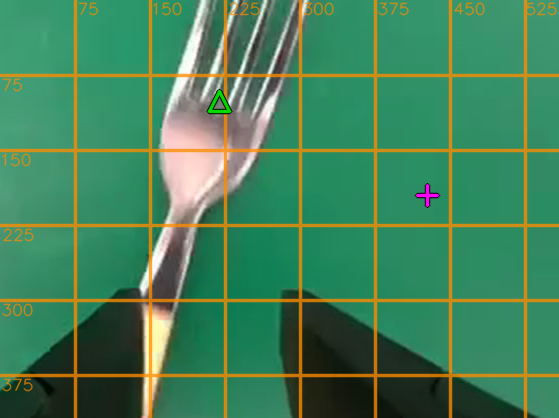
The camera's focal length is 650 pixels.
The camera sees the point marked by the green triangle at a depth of 15 centimeters.
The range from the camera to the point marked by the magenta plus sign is 15 centimeters.
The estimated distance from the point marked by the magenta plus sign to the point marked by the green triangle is 5 centimeters.
